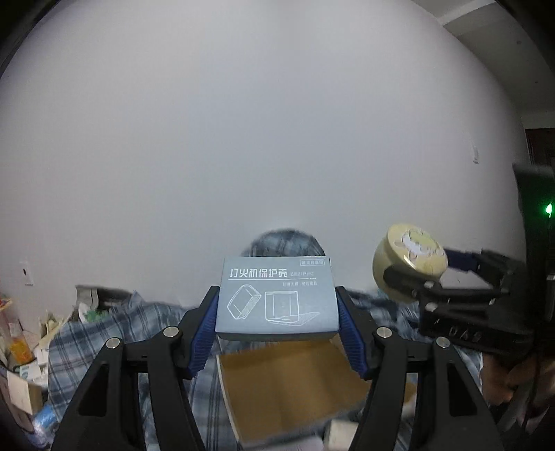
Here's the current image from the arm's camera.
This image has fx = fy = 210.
(1) Does the width of the cardboard box at (270, 298) exceed 13 centimetres? (Y/N)
Solution: N.
(2) Guess how far the cardboard box at (270, 298) is from the lens. In centimeters, please.
Solution: 10.5 centimetres.
